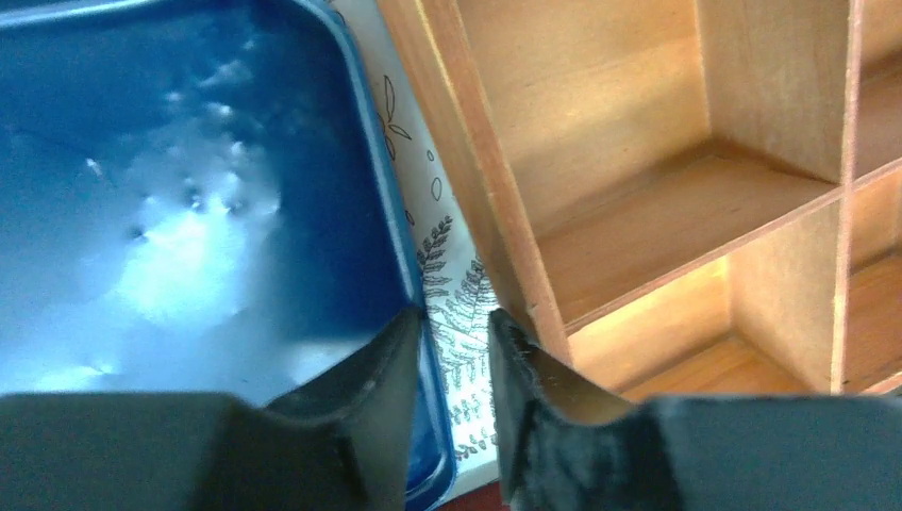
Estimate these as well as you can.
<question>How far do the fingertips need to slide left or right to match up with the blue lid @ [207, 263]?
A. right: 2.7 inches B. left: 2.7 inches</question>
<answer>B</answer>
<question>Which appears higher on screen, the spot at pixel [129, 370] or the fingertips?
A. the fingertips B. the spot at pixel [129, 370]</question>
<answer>A</answer>
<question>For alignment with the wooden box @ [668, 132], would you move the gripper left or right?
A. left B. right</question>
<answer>B</answer>
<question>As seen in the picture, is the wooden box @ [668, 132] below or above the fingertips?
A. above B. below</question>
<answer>A</answer>
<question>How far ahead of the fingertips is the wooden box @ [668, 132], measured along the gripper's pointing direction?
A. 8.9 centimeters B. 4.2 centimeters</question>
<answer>B</answer>
